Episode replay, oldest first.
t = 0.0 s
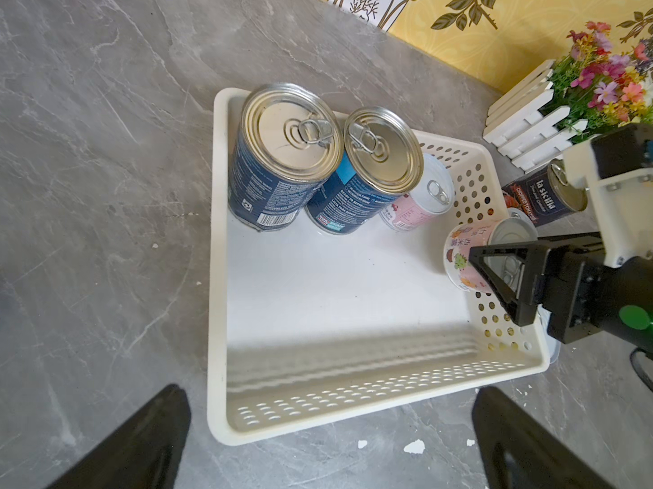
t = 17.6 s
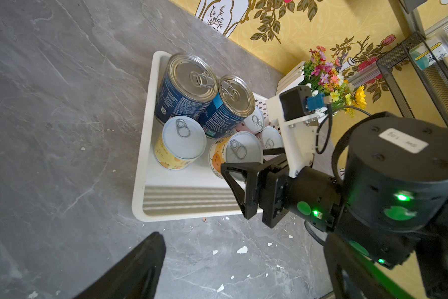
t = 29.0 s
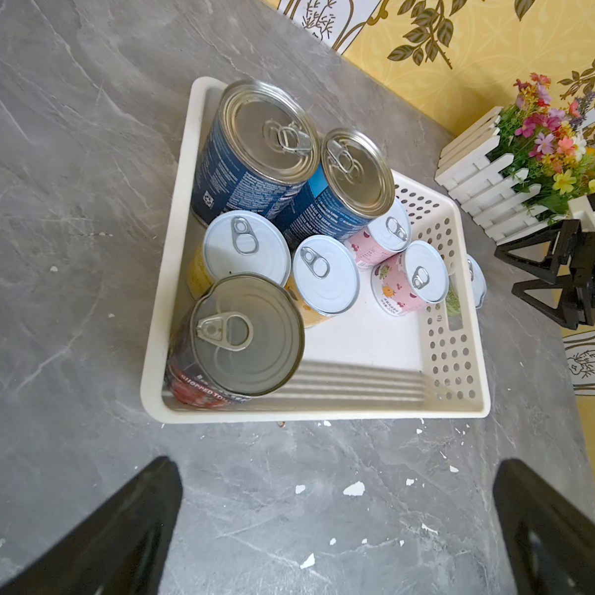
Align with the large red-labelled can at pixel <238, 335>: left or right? left
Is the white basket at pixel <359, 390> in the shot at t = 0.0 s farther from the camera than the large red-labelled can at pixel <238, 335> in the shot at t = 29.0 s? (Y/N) Y
